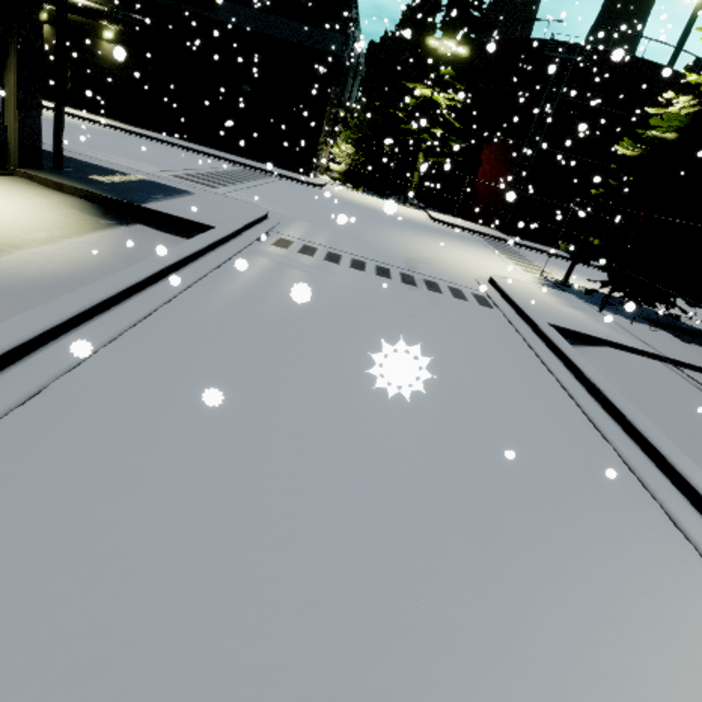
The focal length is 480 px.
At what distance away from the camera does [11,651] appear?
2255 mm

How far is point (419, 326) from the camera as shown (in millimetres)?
9495

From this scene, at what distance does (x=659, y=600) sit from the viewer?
411 centimetres

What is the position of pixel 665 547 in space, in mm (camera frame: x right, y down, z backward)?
(3084, 1952, -4884)

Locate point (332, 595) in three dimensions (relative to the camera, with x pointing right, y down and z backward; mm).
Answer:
(-131, 1638, -3144)

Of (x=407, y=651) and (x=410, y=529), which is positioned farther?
(x=410, y=529)

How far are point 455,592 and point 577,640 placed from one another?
894 millimetres

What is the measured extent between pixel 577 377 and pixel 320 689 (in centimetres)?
776

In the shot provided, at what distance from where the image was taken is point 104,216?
1097 cm

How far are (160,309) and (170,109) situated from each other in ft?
105

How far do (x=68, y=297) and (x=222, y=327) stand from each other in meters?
1.96

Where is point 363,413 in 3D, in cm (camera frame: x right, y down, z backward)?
(13, 73, -557)

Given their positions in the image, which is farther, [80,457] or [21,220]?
[21,220]

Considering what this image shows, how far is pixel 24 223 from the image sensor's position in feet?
27.1

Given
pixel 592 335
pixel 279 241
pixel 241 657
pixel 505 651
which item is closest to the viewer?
pixel 241 657

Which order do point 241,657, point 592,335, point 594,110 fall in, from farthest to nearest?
1. point 594,110
2. point 592,335
3. point 241,657

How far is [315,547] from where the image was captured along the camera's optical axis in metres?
3.49

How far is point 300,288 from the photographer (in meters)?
3.79

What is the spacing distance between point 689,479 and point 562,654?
363cm

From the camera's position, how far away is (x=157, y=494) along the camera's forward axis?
3.48 metres

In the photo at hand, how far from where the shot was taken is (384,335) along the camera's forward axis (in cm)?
839

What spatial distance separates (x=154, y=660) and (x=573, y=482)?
471 centimetres

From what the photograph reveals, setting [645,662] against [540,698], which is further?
[645,662]
